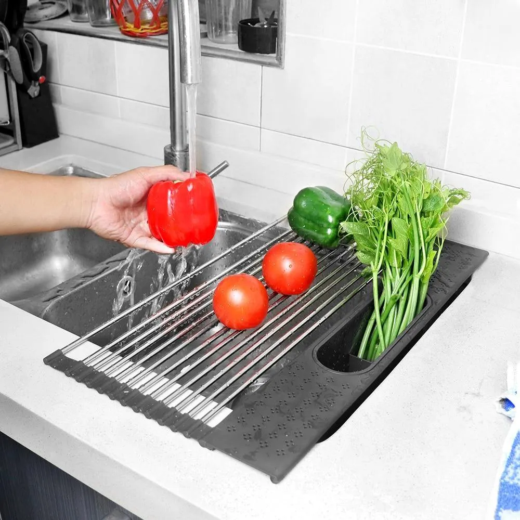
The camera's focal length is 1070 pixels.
What's the green bell pepper seen at x=319, y=215's width, in cm?
The green bell pepper seen at x=319, y=215: about 9 centimeters.
Give me the width of the red bell pepper seen at x=183, y=211, please. I need it in cm.
9 centimeters or so.
Compute the norm of the vector from the black container seen at x=37, y=112 to the green bell pepper seen at x=319, y=215. I need it in cm.
I get 62 centimeters.
For my lab report, what is the width of the red tomato seen at x=241, y=301, in cm?
Probably around 7 centimeters.
